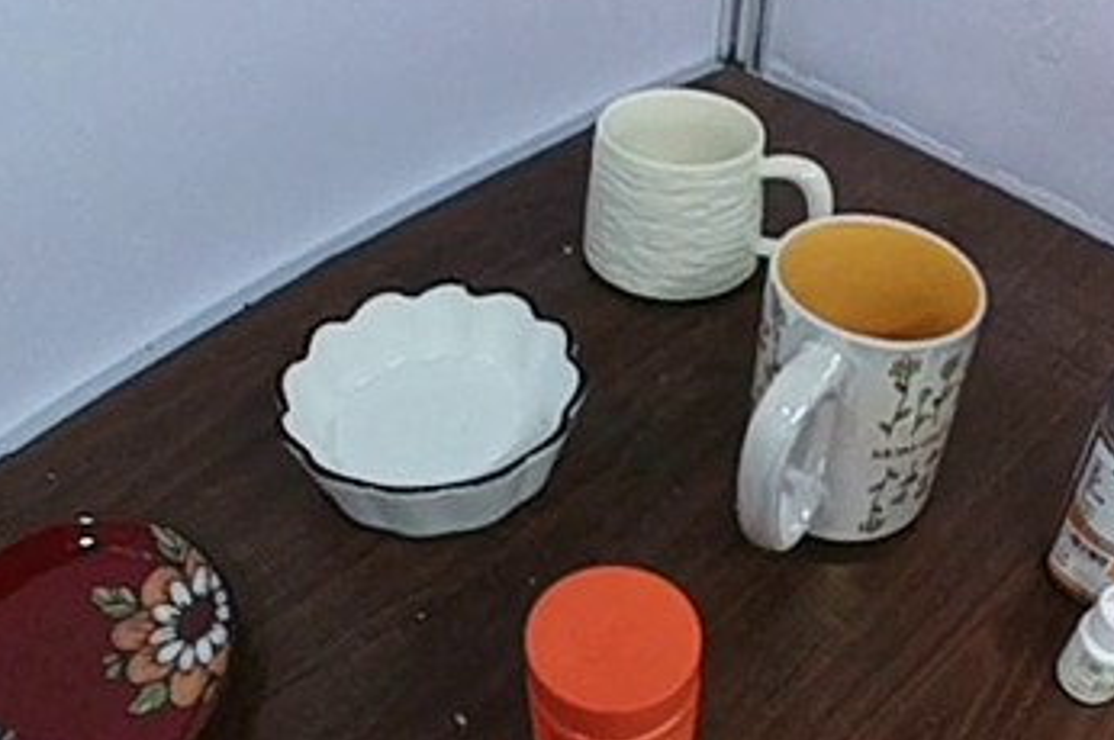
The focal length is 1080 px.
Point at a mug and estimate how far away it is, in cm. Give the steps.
Location: (864, 445)
Opposite edges: (838, 539), (886, 221)
Size in the image = sqrt((886 - 838)**2 + (539 - 221)**2) = 322 px
Physical size ~ 13.9 cm
Distance = focal length * physical size / size in the image = 1080 * 13.9 / 322 = 46.6 cm
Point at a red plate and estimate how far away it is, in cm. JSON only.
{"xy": [62, 686], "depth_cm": 38.8}
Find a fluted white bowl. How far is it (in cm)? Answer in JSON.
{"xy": [426, 403], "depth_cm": 50.5}
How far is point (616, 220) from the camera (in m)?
0.56
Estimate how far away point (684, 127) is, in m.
0.58
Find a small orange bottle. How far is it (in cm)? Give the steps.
Location: (613, 638)
Opposite edges: (532, 712), (697, 712)
Size in the image = 697 - 532 = 165 px
Physical size ~ 4.9 cm
Distance = focal length * physical size / size in the image = 1080 * 4.9 / 165 = 32.1 cm
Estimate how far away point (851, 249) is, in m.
0.45
